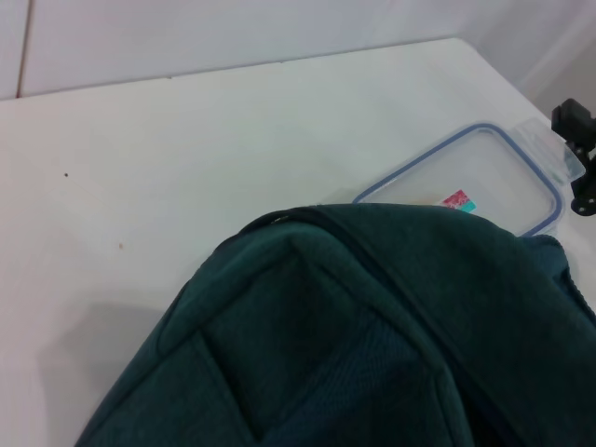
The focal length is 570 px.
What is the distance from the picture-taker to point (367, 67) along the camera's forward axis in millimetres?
621

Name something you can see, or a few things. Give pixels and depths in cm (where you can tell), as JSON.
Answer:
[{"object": "bag", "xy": [372, 336]}, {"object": "lunch box", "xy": [475, 182], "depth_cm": 57.5}]

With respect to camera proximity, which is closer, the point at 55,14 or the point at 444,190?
the point at 55,14

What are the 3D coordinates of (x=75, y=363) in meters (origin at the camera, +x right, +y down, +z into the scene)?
(-0.108, 0.069, 0.285)

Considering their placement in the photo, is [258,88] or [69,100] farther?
[258,88]

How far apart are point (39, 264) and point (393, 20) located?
1.557ft

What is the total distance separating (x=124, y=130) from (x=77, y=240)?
4.07 inches

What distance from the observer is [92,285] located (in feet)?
1.04

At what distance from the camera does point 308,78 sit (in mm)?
553

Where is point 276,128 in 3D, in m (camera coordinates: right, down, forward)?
(-0.014, -0.084, 0.481)

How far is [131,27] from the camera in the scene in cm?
38.7

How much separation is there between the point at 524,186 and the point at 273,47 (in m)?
0.31

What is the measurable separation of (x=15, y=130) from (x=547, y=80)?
130.4 centimetres

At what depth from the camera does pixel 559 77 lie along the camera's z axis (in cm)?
138.4

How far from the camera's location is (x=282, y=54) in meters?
0.54

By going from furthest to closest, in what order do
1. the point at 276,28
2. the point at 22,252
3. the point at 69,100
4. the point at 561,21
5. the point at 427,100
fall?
the point at 561,21
the point at 427,100
the point at 276,28
the point at 69,100
the point at 22,252

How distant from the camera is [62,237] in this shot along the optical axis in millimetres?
326

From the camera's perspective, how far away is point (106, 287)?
31.9 cm
